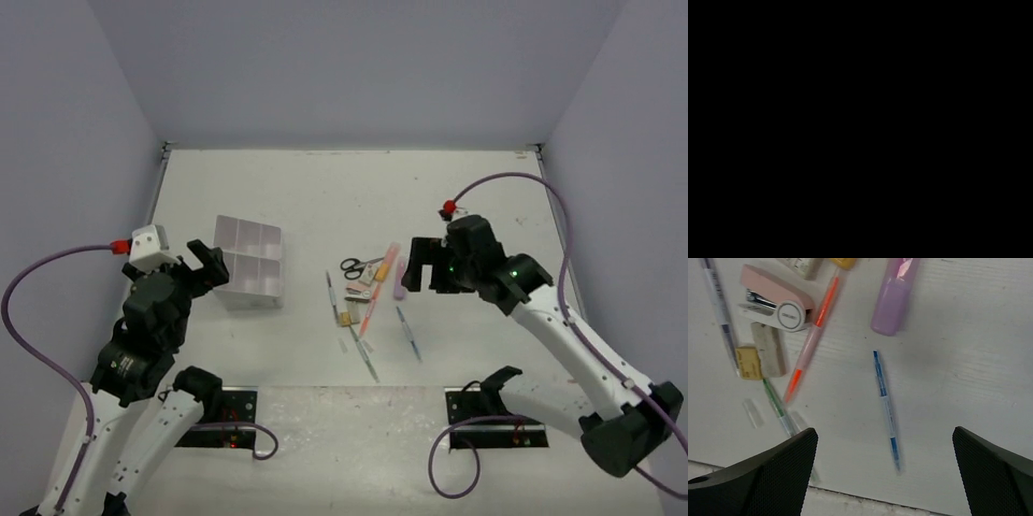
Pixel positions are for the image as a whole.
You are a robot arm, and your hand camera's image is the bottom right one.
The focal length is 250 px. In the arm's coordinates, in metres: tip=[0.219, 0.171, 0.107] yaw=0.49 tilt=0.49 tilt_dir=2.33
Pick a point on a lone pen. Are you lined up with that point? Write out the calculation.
Lone pen: pixel (887, 408)
Where the gripper would land: (900, 375)
Error right in the picture ≈ -0.013 m
Error up in the picture ≈ -0.036 m
Picture right, in the arm's axes = (cos(yaw), sin(yaw)) = (cos(0.49), sin(0.49)) = (0.882, 0.471)
Picture up, in the arm's axes = (-sin(yaw), cos(yaw)) = (-0.471, 0.882)
Move = error right × picture right + error up × picture up = -0.013 × (0.882, 0.471) + (-0.036) × (-0.471, 0.882) = (0.005, -0.038) m
New position = tip + move = (0.219, 0.171) + (0.005, -0.038) = (0.224, 0.133) m
Length of the move = √(0.005² + (-0.038)²) = 0.038 m
Lined up (within 0.02 m)? 0.038 ≥ 0.02, so no
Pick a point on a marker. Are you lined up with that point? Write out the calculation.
Marker: pixel (812, 344)
Where the gripper would land: (900, 375)
Error right in the picture ≈ -0.084 m
Error up in the picture ≈ 0.030 m
Picture right, in the arm's axes = (cos(yaw), sin(yaw)) = (cos(0.49), sin(0.49)) = (0.882, 0.471)
Picture up, in the arm's axes = (-sin(yaw), cos(yaw)) = (-0.471, 0.882)
Move = error right × picture right + error up × picture up = -0.084 × (0.882, 0.471) + 0.030 × (-0.471, 0.882) = (-0.088, -0.013) m
New position = tip + move = (0.219, 0.171) + (-0.088, -0.013) = (0.131, 0.158) m
Length of the move = √((-0.088)² + (-0.013)²) = 0.089 m
Lined up (within 0.02 m)? 0.089 ≥ 0.02, so no
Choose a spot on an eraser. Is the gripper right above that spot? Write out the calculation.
Eraser: pixel (768, 356)
Where the gripper would land: (900, 375)
Error right in the picture ≈ -0.128 m
Error up in the picture ≈ 0.017 m
Picture right, in the arm's axes = (cos(yaw), sin(yaw)) = (cos(0.49), sin(0.49)) = (0.882, 0.471)
Picture up, in the arm's axes = (-sin(yaw), cos(yaw)) = (-0.471, 0.882)
Move = error right × picture right + error up × picture up = -0.128 × (0.882, 0.471) + 0.017 × (-0.471, 0.882) = (-0.121, -0.045) m
New position = tip + move = (0.219, 0.171) + (-0.121, -0.045) = (0.098, 0.126) m
Length of the move = √((-0.121)² + (-0.045)²) = 0.129 m
Lined up (within 0.02 m)? 0.129 ≥ 0.02, so no
